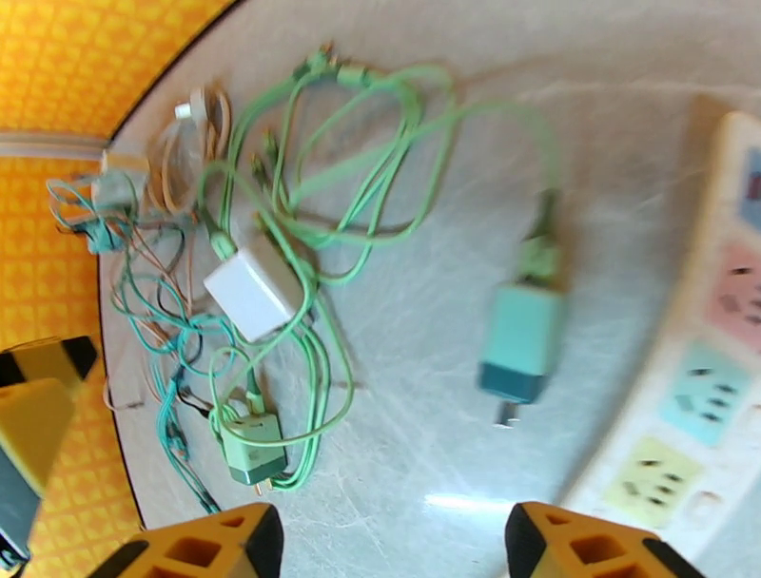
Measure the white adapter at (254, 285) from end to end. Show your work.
Real span ~ 5.1 cm
Edge pixels: (231, 256), (285, 324)
Apparent span = sqrt((285 - 231)**2 + (324 - 256)**2) = 87 px
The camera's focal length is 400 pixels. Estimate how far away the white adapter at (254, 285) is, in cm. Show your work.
Distance = focal length * real span / apparent span = 400 * 5.1 / 87 = 23.4 cm
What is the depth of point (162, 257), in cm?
38.1
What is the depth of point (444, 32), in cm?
19.2
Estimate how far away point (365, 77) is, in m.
0.21
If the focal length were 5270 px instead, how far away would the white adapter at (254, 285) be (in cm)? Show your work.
Distance = focal length * real span / apparent span = 5270 * 5.1 / 87 = 308.9 cm
